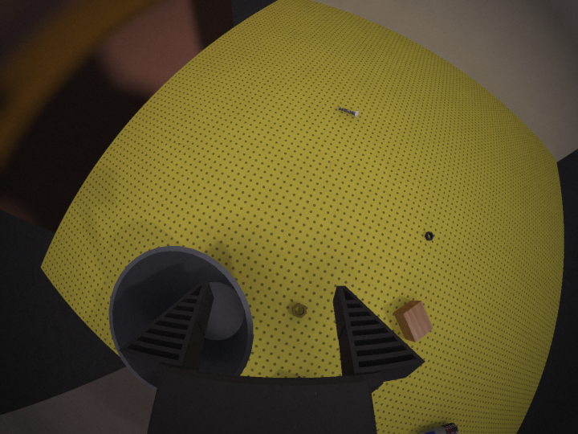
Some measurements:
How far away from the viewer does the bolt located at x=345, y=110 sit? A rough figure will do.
0.29 meters

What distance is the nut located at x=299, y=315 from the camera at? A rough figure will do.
0.22 meters

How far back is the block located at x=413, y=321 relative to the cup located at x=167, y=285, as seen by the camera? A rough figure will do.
0.04 meters

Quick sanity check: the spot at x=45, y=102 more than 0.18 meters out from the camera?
yes

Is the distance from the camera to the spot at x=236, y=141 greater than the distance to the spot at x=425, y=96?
no

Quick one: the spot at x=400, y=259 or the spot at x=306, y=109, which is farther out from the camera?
the spot at x=306, y=109

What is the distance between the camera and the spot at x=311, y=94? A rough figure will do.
0.30 meters

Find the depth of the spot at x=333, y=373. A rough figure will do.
0.21 meters

